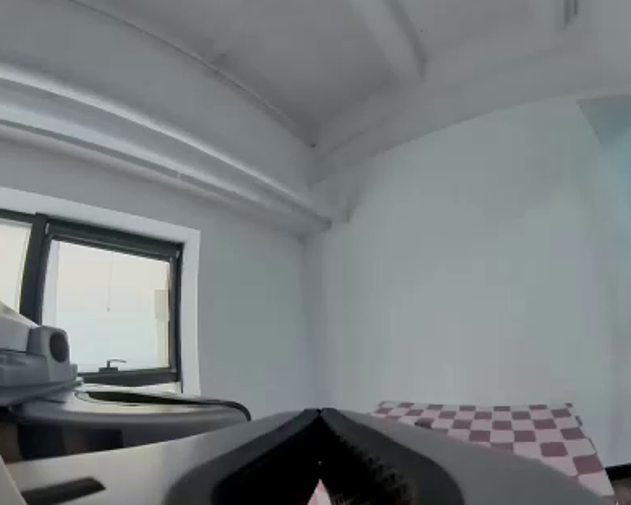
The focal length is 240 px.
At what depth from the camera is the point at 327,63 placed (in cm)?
191.6

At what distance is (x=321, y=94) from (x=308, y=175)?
0.814m

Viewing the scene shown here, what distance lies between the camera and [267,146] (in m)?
1.991

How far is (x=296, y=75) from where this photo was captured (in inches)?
78.88

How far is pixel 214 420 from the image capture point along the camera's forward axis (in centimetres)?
9.4

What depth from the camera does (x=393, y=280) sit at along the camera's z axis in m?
1.532

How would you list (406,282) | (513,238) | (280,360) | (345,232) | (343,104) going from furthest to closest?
1. (343,104)
2. (345,232)
3. (280,360)
4. (406,282)
5. (513,238)

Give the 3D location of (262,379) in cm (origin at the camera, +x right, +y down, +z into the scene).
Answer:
(-35.6, 83.8, 147.1)

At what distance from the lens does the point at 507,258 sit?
1138 millimetres

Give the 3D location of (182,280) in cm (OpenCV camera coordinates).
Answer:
(-80.3, 15.5, 136.3)

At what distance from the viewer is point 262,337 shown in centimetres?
157.7

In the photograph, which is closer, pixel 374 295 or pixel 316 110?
pixel 374 295

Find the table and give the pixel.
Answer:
(503, 428)

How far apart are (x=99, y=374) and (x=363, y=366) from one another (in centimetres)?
161.4

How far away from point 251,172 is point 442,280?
127.0 centimetres

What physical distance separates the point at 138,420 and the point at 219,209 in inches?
65.19

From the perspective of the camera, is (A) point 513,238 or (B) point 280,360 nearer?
(A) point 513,238

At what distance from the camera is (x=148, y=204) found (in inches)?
48.39
